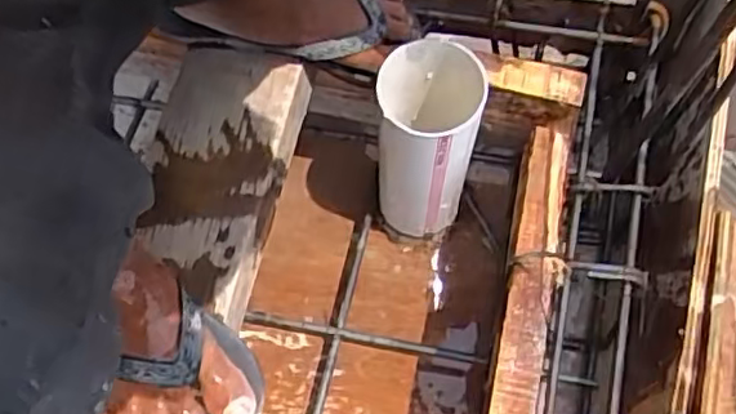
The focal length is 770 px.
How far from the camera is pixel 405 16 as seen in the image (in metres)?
0.686

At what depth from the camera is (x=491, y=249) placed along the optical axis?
848 millimetres

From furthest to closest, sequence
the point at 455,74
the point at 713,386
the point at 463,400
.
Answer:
1. the point at 463,400
2. the point at 455,74
3. the point at 713,386

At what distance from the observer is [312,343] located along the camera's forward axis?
835 millimetres

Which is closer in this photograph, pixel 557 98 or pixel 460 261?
pixel 557 98

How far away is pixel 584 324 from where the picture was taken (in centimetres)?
82.6

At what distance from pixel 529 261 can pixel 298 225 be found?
1.053 ft

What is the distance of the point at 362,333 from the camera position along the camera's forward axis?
796mm

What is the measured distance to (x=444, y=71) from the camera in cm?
68.2

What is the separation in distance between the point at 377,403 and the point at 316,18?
0.408 m

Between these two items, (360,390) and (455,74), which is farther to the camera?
(360,390)

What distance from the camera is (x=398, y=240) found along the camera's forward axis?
86.1 centimetres

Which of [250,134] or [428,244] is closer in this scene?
[250,134]

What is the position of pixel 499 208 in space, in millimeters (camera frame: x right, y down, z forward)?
(146, 1, 854)

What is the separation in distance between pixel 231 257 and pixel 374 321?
0.273 m

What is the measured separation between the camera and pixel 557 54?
0.978 m

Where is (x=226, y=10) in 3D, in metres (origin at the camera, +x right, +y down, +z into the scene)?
(-0.112, -0.155, 0.611)

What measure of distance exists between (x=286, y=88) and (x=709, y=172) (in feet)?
1.226

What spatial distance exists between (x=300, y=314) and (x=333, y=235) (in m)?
0.097

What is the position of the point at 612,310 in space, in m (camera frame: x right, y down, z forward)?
(0.255, 0.107, 0.801)

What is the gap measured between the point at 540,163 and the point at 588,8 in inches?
9.48

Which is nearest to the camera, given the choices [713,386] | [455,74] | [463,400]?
[713,386]

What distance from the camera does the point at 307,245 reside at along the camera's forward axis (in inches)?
34.66
